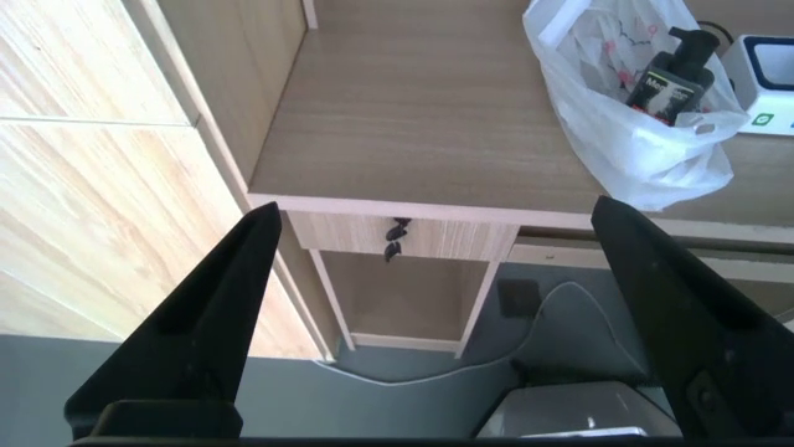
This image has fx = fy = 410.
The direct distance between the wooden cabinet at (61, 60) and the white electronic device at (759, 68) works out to 0.72 meters.
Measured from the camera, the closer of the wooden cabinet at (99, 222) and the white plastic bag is the wooden cabinet.
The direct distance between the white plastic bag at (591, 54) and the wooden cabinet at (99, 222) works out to 0.70 meters.
